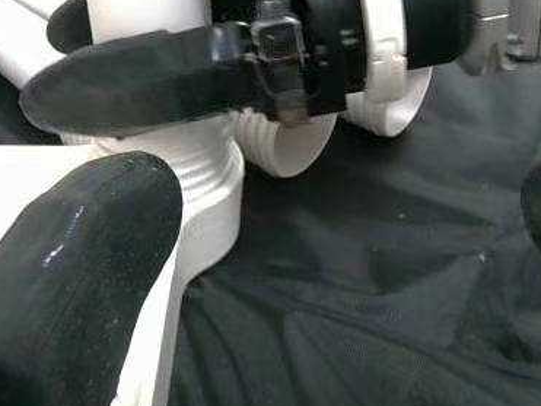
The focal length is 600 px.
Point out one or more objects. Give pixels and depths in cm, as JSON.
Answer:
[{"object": "corner socket", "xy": [203, 181], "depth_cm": 19.1}]

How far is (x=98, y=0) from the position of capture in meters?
0.157

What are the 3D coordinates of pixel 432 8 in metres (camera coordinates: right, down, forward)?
(0.048, -0.058, 0.170)

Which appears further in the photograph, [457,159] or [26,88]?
[457,159]

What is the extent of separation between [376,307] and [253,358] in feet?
0.146

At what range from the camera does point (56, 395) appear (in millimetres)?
65

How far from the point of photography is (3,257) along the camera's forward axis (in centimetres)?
6.6

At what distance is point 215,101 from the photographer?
0.505 feet

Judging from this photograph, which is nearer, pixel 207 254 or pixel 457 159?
pixel 207 254

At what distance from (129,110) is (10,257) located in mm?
92

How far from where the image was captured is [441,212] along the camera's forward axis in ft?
0.763

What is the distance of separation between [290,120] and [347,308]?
0.068 meters

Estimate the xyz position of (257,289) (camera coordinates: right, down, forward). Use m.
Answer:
(-0.004, 0.028, 0.200)

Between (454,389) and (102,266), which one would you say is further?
(454,389)

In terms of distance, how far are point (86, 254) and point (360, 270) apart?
0.149 meters

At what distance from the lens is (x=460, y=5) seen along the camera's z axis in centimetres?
17.1

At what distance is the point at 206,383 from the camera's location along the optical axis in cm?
17.4

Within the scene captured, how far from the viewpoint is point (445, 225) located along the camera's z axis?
226 mm
